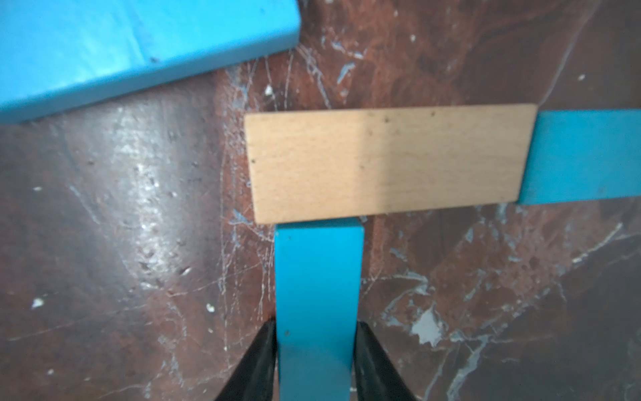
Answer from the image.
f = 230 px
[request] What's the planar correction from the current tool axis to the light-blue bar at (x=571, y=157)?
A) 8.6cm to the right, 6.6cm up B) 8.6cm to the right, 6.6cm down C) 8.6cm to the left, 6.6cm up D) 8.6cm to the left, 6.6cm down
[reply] A
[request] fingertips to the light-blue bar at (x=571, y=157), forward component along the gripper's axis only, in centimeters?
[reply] 1.2cm
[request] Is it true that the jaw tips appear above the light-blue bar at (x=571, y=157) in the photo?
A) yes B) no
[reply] B
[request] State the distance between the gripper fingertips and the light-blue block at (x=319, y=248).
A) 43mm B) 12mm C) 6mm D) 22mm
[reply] A
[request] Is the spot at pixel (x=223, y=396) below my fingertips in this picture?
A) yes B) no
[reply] A
